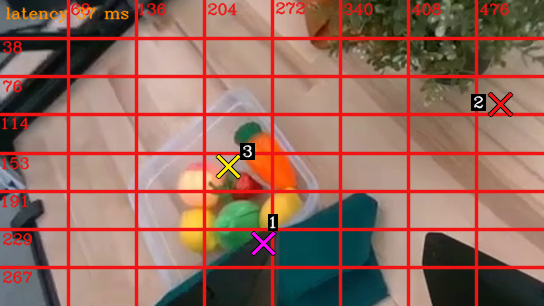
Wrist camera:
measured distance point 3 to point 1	38.3 cm
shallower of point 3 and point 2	point 2
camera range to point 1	9.6 cm
